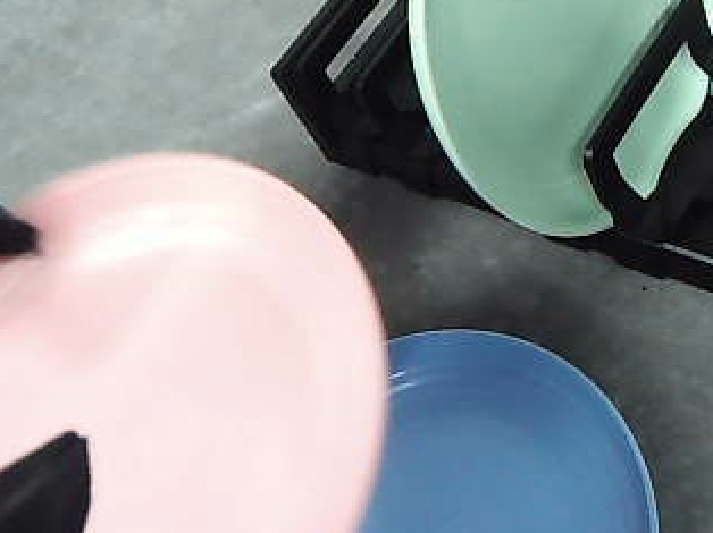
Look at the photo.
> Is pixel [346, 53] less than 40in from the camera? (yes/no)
yes
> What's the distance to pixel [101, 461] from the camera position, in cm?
approx. 36.9cm
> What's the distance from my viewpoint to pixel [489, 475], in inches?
approx. 17.7in
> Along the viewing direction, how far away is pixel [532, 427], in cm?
approx. 45.2cm
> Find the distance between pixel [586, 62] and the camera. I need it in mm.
approx. 481mm
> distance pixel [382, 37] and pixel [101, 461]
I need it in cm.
approx. 28.9cm
